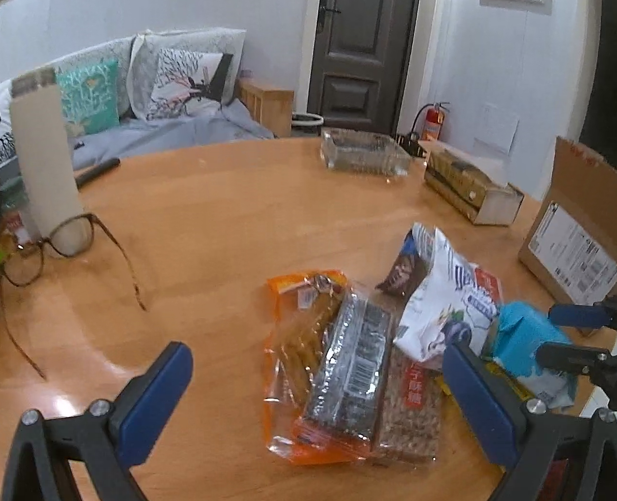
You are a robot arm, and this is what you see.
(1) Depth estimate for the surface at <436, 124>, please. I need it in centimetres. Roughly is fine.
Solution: 195 centimetres
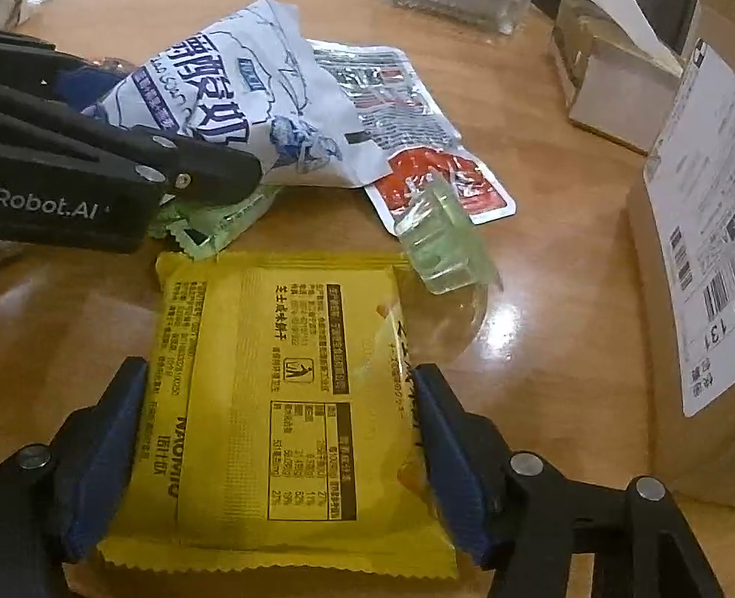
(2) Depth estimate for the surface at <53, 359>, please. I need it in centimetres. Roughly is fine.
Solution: 11 centimetres
